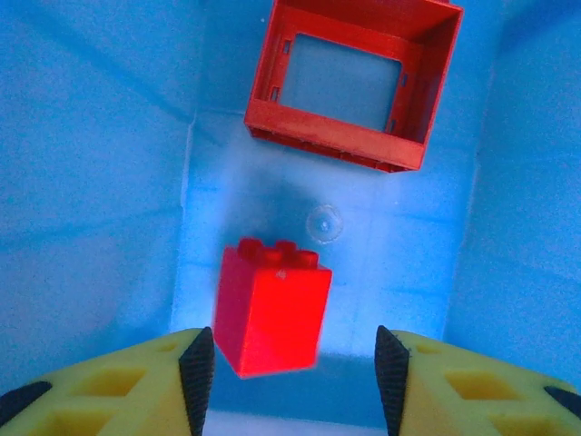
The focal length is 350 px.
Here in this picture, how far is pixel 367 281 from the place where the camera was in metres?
0.161

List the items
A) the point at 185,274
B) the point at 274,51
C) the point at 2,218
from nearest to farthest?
1. the point at 2,218
2. the point at 274,51
3. the point at 185,274

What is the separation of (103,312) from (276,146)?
0.091m

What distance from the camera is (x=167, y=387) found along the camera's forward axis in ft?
0.202

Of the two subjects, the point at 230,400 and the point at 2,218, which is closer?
the point at 2,218

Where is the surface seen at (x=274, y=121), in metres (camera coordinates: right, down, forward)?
(-0.005, -0.033, 0.120)

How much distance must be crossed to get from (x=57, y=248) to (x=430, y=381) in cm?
8.2

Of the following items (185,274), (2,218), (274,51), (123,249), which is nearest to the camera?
(2,218)

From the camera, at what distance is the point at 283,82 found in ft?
0.490

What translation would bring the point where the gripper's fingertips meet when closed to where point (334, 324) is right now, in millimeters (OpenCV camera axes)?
(19, 15, 70)

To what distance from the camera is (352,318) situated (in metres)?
0.163

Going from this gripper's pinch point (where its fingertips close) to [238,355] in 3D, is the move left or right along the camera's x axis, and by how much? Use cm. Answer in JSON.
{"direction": "left", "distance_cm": 1.9}

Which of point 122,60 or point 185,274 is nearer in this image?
point 122,60

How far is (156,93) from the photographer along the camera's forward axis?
116 millimetres

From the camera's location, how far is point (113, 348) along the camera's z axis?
0.357 ft

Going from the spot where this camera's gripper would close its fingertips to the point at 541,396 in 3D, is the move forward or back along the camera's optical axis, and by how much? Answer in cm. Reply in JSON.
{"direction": "back", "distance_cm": 3.5}

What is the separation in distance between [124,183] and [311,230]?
0.081 m

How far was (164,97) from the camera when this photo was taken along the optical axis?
122 mm

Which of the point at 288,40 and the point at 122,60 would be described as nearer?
the point at 122,60

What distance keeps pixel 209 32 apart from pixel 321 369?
0.157 metres

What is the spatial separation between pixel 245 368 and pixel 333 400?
0.069m

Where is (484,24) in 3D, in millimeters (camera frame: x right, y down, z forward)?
(83, -82, 150)

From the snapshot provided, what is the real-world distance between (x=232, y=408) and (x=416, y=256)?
0.111 metres

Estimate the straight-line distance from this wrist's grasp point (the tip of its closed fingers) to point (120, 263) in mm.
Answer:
58

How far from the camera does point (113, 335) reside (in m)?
0.107

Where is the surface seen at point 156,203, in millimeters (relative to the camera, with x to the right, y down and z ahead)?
(-49, -5, 129)

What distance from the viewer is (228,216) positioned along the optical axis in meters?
0.157
